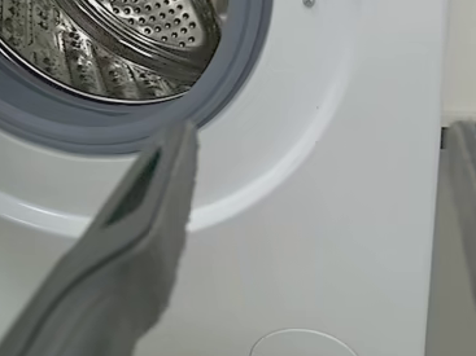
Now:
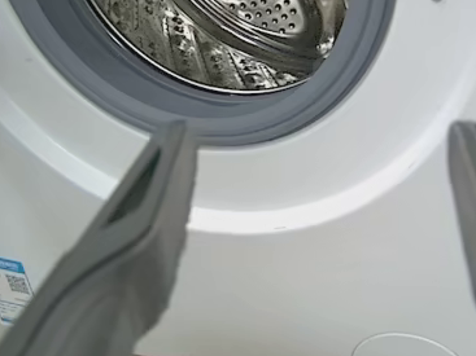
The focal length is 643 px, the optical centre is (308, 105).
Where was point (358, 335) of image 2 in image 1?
[254, 334]
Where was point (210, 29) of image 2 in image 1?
[108, 43]
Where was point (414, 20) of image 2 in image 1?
[289, 26]
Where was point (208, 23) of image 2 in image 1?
[106, 38]
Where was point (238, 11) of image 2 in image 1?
[136, 25]
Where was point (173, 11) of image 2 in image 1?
[69, 26]
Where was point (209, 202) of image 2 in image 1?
hidden
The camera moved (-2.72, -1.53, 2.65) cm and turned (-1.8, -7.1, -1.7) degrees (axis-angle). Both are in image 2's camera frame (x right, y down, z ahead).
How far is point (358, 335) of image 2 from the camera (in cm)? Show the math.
Match in image 1: (254, 334)
Lens distortion: small
Corrected for the turn = (254, 334) rotated by (1.8, 7.1, 1.7) degrees = (328, 310)
Disparity in x = 328 − 358 = -30 px
Pixels from centre = 328 − 308 = 20 px
Depth = (focal length × move right − pixels from centre × move ahead) / disparity = (643 × (-2.72) − 20 × 2.65) / (-30) = (-1748.96 − 53) / (-30) = -1801.96 / (-30) = 60.1 cm
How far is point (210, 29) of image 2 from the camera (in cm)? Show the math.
Match in image 1: (108, 43)
Lens distortion: small
Corrected for the turn = (108, 43) rotated by (1.8, 7.1, 1.7) degrees = (194, 20)
Disparity in x = 194 − 210 = -16 px
Pixels from centre = 194 − 308 = -114 px
Depth = (focal length × move right − pixels from centre × move ahead) / disparity = (643 × (-2.72) − (-114) × 2.65) / (-16) = (-1748.96 − (-302.1)) / (-16) = -1446.86 / (-16) = 90.4 cm
